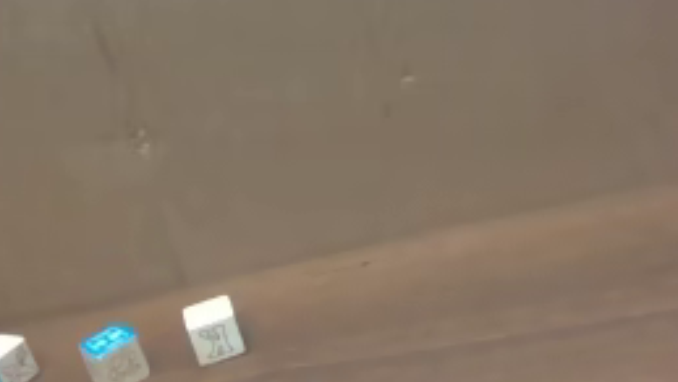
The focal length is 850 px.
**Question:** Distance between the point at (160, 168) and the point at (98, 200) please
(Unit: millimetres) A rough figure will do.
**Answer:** Approx. 56 millimetres

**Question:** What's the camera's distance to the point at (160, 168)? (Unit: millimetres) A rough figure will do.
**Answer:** Approx. 622 millimetres

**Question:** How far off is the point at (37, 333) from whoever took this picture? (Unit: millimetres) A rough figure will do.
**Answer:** Approx. 631 millimetres

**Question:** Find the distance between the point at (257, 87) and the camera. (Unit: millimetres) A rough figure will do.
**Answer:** Approx. 601 millimetres

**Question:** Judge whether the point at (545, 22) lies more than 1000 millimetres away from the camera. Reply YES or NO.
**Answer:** NO

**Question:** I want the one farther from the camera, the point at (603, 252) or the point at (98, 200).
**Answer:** The point at (98, 200)

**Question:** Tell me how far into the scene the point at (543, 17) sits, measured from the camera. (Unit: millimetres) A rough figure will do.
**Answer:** Approx. 585 millimetres

